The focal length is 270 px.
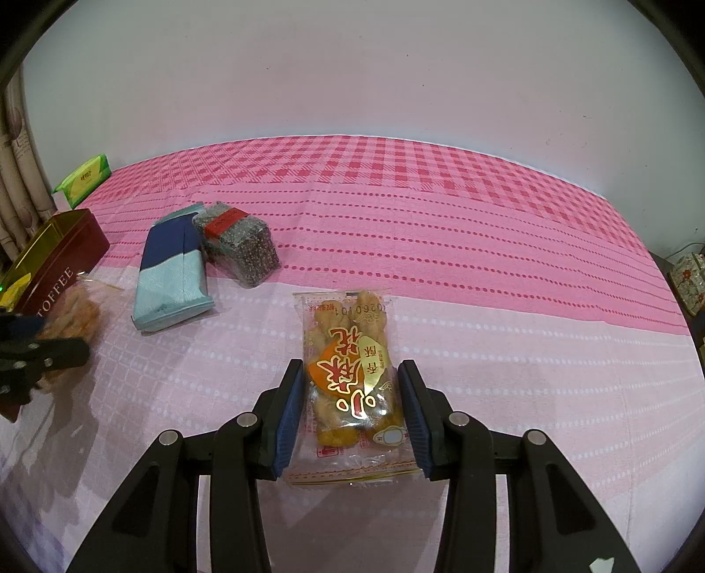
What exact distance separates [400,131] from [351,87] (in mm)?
97

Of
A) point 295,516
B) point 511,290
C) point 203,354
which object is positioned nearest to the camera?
point 295,516

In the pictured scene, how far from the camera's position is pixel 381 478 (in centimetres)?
9.1

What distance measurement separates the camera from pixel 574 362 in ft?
0.410

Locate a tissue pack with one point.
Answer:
(82, 180)

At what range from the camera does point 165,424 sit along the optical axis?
0.343ft

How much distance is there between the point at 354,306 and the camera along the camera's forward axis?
0.424ft

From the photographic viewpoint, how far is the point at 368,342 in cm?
11.6

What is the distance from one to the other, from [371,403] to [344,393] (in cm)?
1.1

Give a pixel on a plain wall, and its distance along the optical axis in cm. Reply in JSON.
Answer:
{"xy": [353, 79], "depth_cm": 28.4}

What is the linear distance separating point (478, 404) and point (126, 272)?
0.894 feet

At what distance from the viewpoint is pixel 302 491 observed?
0.092 meters

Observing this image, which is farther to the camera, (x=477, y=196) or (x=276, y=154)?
(x=276, y=154)

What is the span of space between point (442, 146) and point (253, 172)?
0.259 metres

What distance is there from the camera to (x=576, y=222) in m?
0.230

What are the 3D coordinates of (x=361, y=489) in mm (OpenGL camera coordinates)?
(4, -79, -93)

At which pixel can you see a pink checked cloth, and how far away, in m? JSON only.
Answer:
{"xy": [441, 212], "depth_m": 0.216}

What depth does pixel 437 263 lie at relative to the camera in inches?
6.92

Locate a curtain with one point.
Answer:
(18,176)

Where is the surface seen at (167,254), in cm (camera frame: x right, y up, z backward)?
(-13.0, 3.2, -16.0)

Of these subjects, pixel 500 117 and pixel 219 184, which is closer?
pixel 219 184
